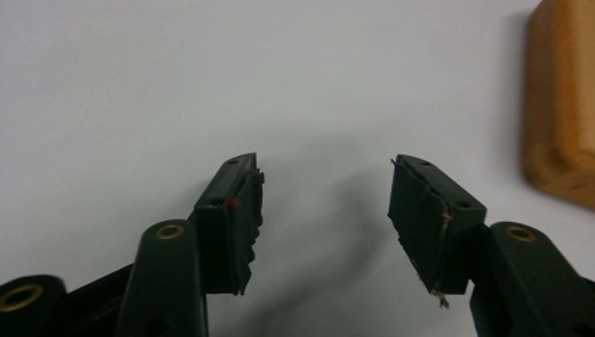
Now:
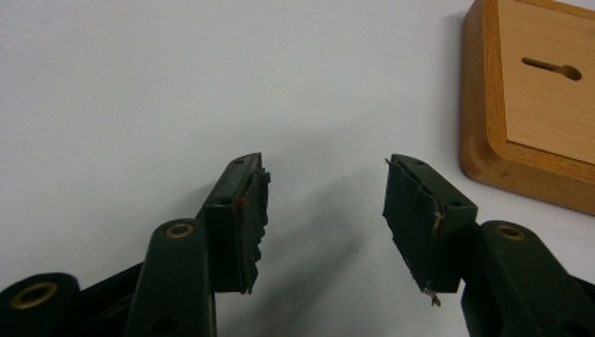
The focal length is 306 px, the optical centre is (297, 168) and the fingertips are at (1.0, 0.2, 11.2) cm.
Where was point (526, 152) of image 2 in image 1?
out of view
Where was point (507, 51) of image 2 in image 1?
[584, 52]
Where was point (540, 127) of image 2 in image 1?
out of view
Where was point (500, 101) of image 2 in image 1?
[573, 107]
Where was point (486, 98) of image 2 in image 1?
[555, 103]
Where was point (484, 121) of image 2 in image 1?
[553, 127]
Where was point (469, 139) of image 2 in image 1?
[533, 146]
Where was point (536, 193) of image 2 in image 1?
out of view
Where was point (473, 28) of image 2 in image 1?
[540, 28]
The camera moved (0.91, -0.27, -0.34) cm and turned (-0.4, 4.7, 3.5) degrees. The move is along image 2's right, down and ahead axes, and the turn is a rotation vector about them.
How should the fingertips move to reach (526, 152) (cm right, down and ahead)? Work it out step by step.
Same point in image 1: out of view, so can't triangulate
Estimated depth ≈ 11.8 cm
Right of the camera ≈ 9.0 cm
Down from the camera ≈ -0.6 cm
Offset = (right, down, depth) − fingertips = (9.0, -0.6, 11.8) − (1.0, 0.2, 11.2) = (8.0, -0.8, 0.6) cm
Between the fingers? no
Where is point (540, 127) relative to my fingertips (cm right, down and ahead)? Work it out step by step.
Same point in image 1: out of view, so can't triangulate
Estimated depth ≈ 12.3 cm
Right of the camera = (x − centre x) × depth / focal length = (540 − 297) × 12.3 / 306 = 9.8 cm
Down from the camera = (y − centre y) × depth / focal length = (127 − 168) × 12.3 / 306 = -1.6 cm
Offset = (right, down, depth) − fingertips = (9.8, -1.6, 12.3) − (1.0, 0.2, 11.2) = (8.8, -1.8, 1.1) cm
Between the fingers? no
